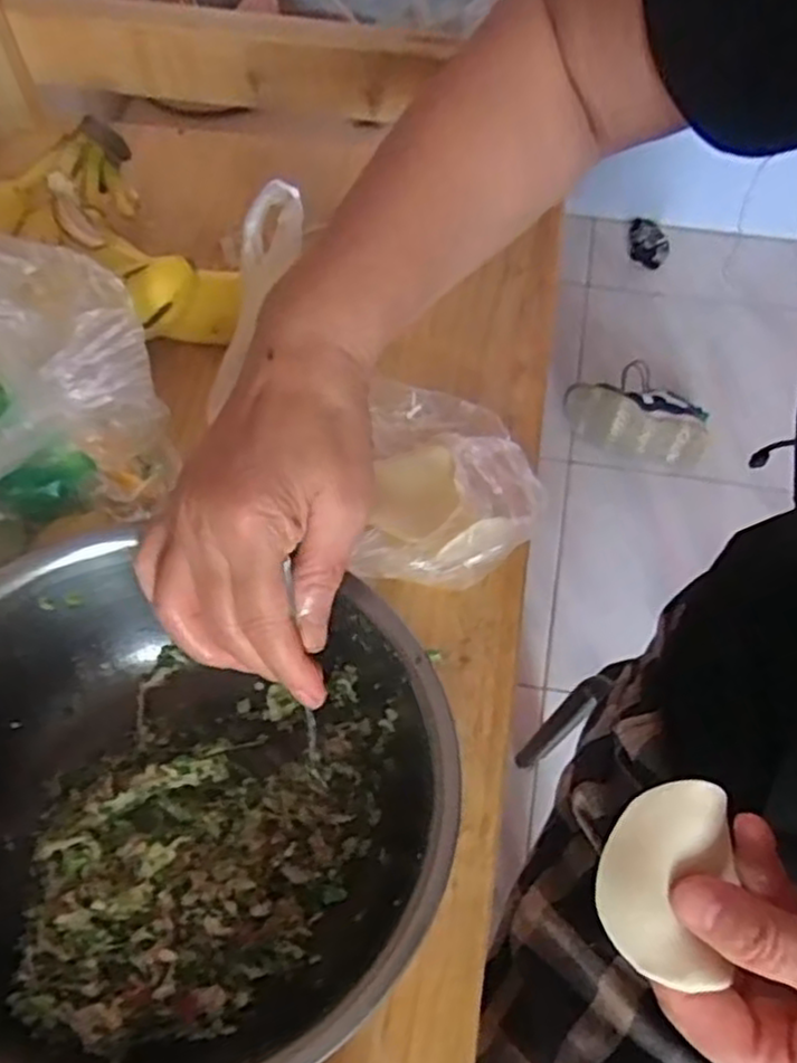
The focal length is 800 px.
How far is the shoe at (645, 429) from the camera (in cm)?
127.7
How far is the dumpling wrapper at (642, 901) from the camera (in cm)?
25.5
